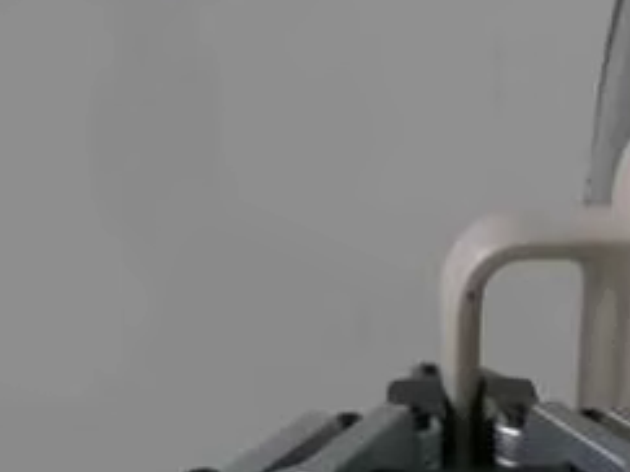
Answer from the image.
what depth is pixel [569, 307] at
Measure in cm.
The depth is 53.1 centimeters.

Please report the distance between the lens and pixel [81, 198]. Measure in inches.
21.3 inches.

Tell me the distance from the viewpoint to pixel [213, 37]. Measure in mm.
Approximately 517 millimeters.

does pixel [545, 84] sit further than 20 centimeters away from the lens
yep

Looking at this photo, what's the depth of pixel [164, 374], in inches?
22.1 inches.

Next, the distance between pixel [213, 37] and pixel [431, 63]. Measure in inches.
Straight line: 5.2 inches.

